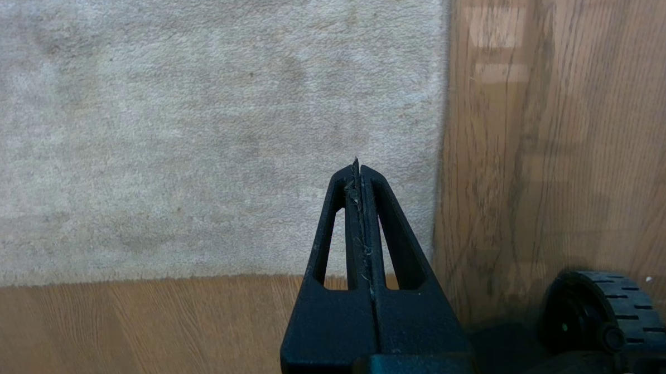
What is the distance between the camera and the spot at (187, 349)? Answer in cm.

The spot at (187, 349) sits about 59.3 cm away.

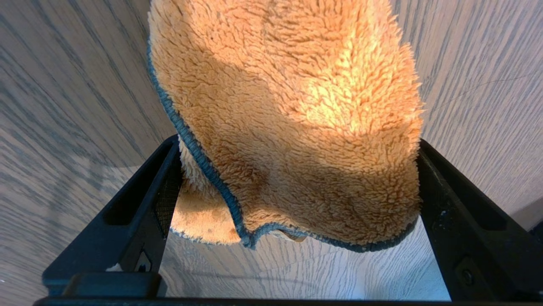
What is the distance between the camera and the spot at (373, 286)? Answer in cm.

The spot at (373, 286) sits about 40.1 cm away.

